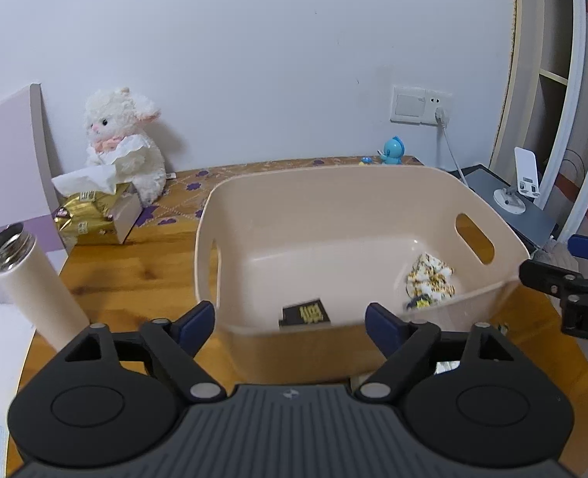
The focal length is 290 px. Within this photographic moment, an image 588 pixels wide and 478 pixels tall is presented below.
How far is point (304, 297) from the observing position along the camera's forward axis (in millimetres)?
328

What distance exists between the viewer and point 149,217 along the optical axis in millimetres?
456

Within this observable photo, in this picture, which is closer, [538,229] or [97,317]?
[97,317]

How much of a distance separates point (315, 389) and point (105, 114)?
20.47 inches

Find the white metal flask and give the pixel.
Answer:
(34, 286)

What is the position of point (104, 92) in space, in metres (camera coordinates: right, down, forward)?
(-0.330, -0.253, 0.374)

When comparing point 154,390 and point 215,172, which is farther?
point 215,172

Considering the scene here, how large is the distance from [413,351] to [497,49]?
0.848m

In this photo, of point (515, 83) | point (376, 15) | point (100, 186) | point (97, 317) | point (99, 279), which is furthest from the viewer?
point (515, 83)

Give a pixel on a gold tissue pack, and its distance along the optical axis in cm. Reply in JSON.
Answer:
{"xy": [92, 217], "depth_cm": 37.7}

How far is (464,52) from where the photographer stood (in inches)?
19.89

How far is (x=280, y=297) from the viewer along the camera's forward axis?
0.327 m

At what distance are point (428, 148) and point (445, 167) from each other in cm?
9.5

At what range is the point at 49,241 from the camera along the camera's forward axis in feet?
1.582

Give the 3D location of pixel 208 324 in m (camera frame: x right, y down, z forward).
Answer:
(-0.039, 0.040, 0.125)

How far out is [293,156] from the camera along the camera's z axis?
2.053 ft

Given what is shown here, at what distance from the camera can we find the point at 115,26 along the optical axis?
1.165 ft

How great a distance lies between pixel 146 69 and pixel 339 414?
60.5cm

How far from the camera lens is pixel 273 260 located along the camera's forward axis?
14.65 inches
